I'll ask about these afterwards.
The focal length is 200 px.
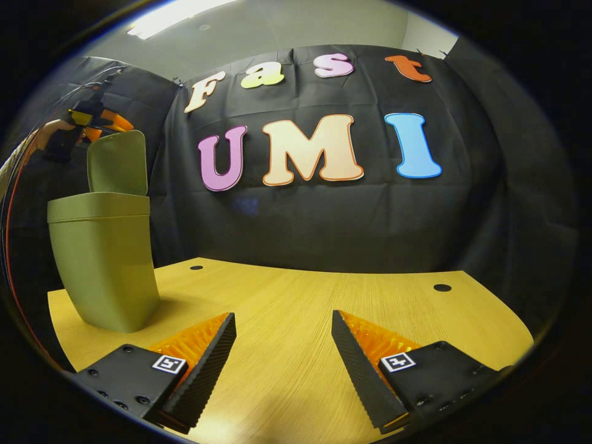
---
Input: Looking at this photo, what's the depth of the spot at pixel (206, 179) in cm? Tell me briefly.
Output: 82.8 cm, roughly.
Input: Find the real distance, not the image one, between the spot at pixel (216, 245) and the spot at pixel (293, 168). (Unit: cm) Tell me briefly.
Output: Just about 52.2 cm.
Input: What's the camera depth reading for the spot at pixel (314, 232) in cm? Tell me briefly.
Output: That's 67.4 cm.
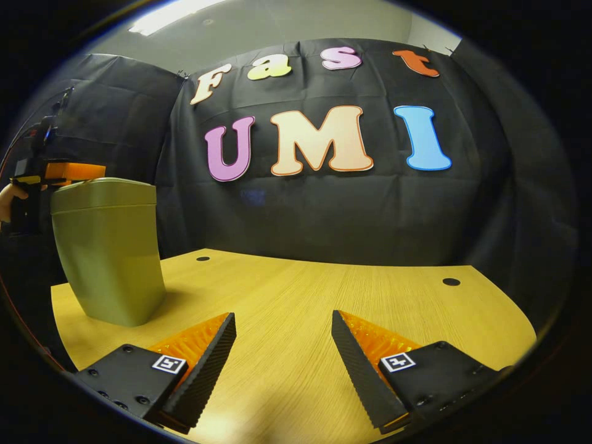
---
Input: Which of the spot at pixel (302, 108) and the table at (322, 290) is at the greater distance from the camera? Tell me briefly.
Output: That would be the spot at pixel (302, 108).
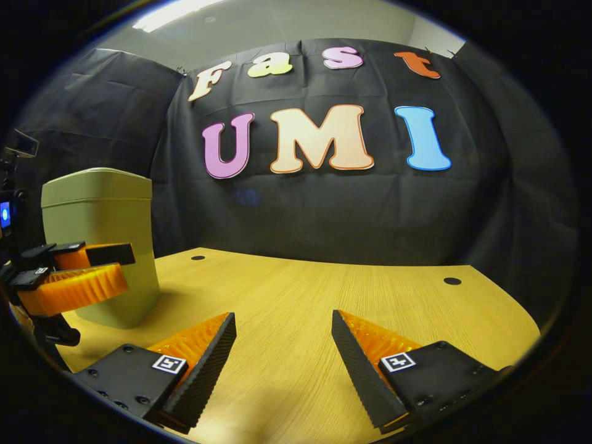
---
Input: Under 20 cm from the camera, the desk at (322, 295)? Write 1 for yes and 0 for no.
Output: 0
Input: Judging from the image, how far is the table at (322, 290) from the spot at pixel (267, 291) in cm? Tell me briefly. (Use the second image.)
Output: I'd say 13.2 cm.
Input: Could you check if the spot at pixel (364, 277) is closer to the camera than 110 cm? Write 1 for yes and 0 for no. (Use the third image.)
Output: 1
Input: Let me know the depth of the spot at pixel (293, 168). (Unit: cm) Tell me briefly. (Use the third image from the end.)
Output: Depth: 67.5 cm.
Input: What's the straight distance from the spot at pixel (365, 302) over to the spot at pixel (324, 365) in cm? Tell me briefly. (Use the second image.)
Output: Straight line: 21.4 cm.
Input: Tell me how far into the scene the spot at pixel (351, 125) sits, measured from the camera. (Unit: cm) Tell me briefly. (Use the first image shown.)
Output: I'd say 59.0 cm.
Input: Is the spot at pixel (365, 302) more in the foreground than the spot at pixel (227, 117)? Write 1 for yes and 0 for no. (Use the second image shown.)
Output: 1
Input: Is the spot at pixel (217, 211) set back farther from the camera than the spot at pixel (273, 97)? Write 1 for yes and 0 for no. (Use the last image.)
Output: 1
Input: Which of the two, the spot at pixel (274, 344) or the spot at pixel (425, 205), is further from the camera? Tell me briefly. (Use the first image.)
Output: The spot at pixel (425, 205) is the farther one.
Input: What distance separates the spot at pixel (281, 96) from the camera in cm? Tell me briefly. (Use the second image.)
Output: Its depth is about 65.4 cm.
